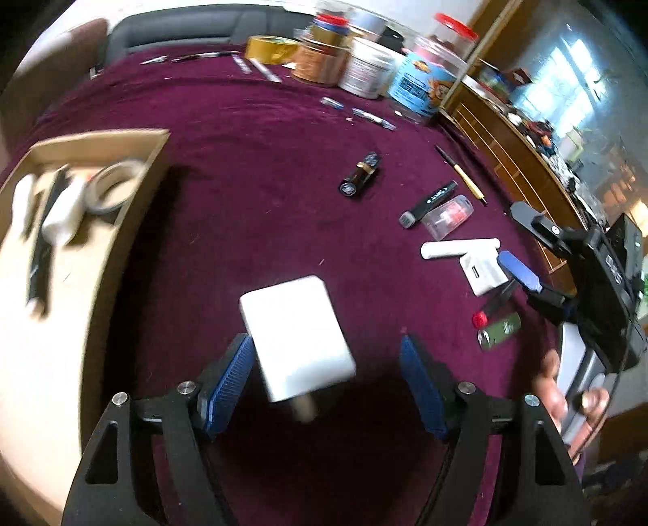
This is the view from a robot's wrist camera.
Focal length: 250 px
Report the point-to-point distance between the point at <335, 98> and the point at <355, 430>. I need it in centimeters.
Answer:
approximately 41.2cm
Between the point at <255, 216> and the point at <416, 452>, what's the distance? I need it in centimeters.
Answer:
approximately 20.5cm
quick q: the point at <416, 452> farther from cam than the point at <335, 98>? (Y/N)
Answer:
N
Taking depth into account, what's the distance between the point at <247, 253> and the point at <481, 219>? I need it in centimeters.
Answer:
approximately 30.6cm
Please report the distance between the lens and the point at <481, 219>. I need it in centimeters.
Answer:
approximately 29.2cm
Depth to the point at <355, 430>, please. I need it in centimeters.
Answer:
approximately 12.8cm
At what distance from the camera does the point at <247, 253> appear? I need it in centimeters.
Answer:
approximately 15.9cm
